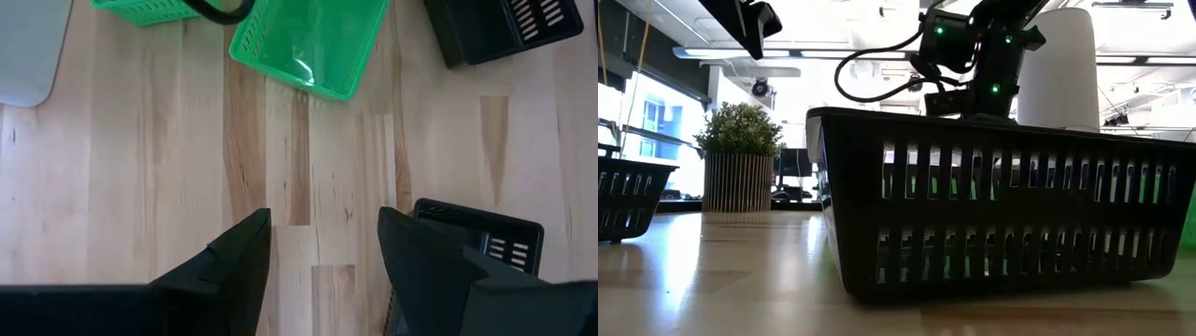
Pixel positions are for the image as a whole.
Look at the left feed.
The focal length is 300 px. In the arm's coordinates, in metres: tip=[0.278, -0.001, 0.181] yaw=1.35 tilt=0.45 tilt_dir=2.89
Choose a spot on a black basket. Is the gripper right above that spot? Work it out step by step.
Black basket: pixel (476, 237)
Spot straight below the gripper: (309, 210)
Error right in the picture ≈ 0.169 m
Error up in the picture ≈ -0.029 m
Picture right, in the arm's axes = (cos(yaw), sin(yaw)) = (cos(1.35), sin(1.35)) = (0.219, 0.976)
Picture up, in the arm's axes = (-sin(yaw), cos(yaw)) = (-0.976, 0.219)
Move = error right × picture right + error up × picture up = 0.169 × (0.219, 0.976) + (-0.029) × (-0.976, 0.219) = (0.065, 0.159) m
New position = tip + move = (0.278, -0.001) + (0.065, 0.159) = (0.343, 0.158) m
Distance to move = √(0.065² + 0.159²) = 0.172 m
Lined up (within 0.02 m)? 0.172 ≥ 0.02, so no
